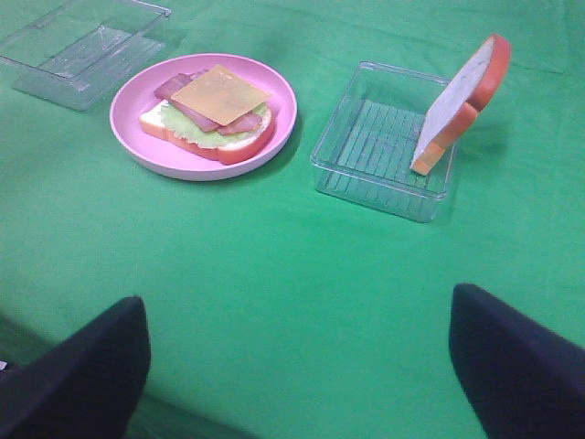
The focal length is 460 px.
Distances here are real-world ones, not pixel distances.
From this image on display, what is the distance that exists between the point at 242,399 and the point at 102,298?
14.8cm

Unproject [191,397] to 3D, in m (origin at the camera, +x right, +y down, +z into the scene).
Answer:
(-0.075, 0.145, 0.343)

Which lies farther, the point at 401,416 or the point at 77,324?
the point at 77,324

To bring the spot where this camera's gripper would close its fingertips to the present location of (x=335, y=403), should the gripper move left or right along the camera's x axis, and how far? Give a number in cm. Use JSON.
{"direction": "right", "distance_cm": 3.2}

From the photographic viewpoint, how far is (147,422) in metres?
0.357

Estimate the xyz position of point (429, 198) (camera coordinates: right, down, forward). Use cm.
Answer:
(12.8, -0.5, 43.0)

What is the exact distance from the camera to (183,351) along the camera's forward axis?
363 mm

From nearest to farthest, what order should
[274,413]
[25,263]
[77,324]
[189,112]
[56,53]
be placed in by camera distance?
[274,413] < [77,324] < [25,263] < [189,112] < [56,53]

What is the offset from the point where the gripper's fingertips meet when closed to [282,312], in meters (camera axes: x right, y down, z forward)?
(-0.008, 0.061, 0.266)

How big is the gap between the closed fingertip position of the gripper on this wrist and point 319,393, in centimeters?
25.1

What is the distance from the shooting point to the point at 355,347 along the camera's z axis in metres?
0.368

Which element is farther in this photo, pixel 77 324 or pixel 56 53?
pixel 56 53

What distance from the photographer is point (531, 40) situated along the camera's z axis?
2.276 ft

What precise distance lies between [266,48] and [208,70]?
0.133m

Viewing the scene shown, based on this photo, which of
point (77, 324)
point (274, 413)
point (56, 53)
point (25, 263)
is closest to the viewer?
point (274, 413)

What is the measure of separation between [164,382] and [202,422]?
0.134 ft

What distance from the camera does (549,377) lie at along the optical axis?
0.079m

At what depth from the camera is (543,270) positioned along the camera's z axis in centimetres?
42.3

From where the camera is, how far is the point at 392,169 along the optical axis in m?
0.502

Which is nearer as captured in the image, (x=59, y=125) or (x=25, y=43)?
(x=59, y=125)

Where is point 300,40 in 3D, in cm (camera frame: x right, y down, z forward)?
(1.2, -23.8, 67.3)

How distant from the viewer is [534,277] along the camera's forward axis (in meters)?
0.417

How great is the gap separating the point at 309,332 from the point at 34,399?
0.317m

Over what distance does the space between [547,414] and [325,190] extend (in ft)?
1.306

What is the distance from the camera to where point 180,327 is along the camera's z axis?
37.5cm

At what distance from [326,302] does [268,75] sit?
304mm

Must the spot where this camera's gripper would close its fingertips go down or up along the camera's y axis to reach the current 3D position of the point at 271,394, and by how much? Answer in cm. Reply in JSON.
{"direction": "down", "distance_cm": 11.2}
